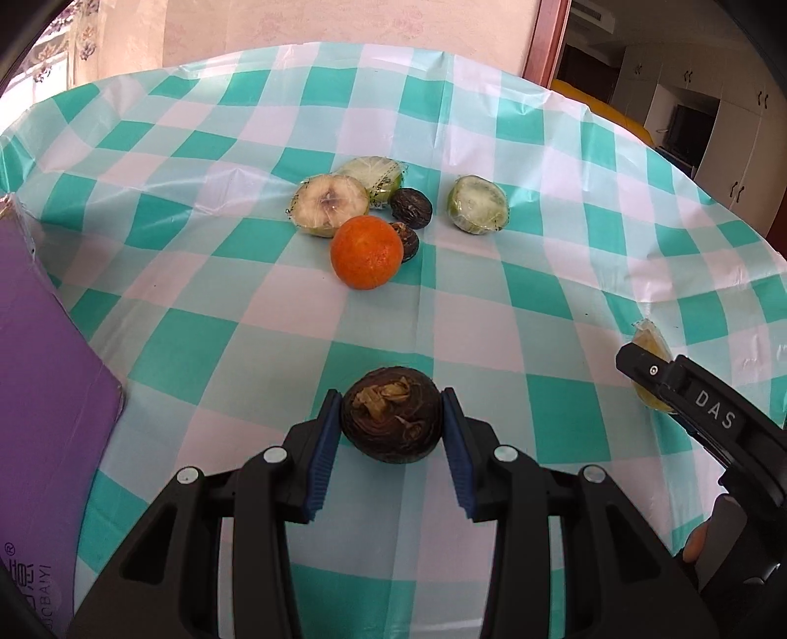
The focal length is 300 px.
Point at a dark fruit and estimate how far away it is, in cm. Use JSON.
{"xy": [392, 411], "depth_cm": 10.5}
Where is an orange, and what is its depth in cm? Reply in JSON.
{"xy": [367, 249], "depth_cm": 16.7}
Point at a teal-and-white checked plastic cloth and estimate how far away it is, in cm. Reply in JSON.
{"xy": [160, 183], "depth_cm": 19.1}
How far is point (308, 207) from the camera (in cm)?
21.2
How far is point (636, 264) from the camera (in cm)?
26.1
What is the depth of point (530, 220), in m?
0.281
